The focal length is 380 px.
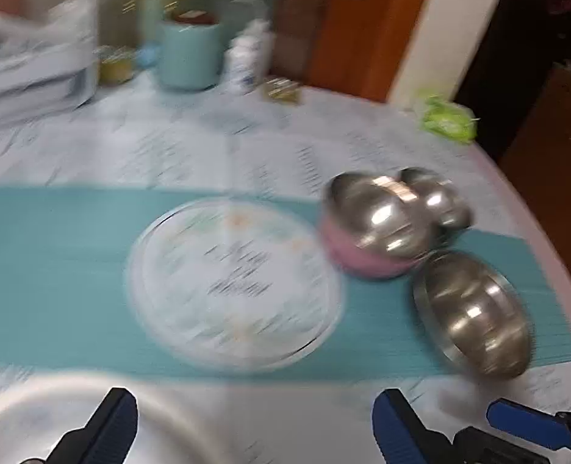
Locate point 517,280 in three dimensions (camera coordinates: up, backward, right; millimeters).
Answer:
(-55, -469, 338)

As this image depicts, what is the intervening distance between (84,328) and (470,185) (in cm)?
64.4

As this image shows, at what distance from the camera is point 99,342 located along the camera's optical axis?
0.854 ft

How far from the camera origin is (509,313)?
356mm

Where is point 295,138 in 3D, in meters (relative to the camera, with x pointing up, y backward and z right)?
(0.144, -0.563, 0.017)

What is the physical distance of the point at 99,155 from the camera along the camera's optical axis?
0.430 metres

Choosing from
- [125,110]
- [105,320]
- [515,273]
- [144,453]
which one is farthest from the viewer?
[125,110]

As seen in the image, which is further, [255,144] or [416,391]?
[255,144]

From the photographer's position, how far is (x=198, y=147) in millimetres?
486

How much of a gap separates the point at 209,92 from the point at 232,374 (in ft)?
1.657

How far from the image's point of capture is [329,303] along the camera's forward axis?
35.0 cm

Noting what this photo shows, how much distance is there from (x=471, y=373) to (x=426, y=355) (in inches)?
2.13

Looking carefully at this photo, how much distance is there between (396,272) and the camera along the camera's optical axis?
13.88 inches

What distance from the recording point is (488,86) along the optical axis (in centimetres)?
257.9

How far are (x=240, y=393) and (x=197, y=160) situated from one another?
302mm

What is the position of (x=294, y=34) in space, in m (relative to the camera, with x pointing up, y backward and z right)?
(0.412, -0.704, 0.027)

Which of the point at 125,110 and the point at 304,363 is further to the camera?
the point at 125,110

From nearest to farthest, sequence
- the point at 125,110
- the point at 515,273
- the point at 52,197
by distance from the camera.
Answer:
the point at 52,197 → the point at 515,273 → the point at 125,110

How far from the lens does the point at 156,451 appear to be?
212 millimetres

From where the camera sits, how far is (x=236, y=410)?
25.2 cm

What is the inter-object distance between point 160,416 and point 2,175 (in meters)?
0.368

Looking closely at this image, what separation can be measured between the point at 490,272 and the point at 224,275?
0.948 feet

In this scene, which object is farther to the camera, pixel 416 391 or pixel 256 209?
pixel 256 209
